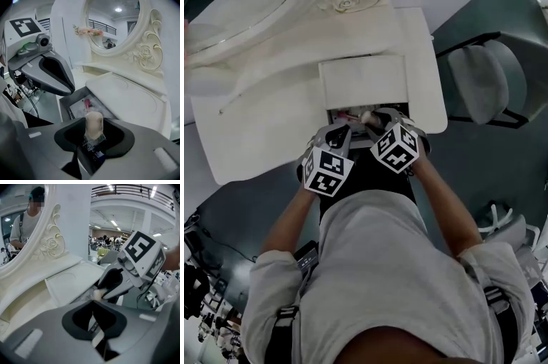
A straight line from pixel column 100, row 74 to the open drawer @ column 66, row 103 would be 13.2 inches long.
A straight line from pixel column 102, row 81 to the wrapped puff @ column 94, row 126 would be 5.8 inches long.
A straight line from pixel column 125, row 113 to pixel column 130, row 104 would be 1.0 inches long.
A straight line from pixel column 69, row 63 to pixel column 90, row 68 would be 34.0 inches long.
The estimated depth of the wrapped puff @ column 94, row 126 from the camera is 3.8 inches.
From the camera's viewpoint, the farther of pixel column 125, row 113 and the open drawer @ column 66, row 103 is the open drawer @ column 66, row 103.
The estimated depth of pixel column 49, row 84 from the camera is 3.0 inches.
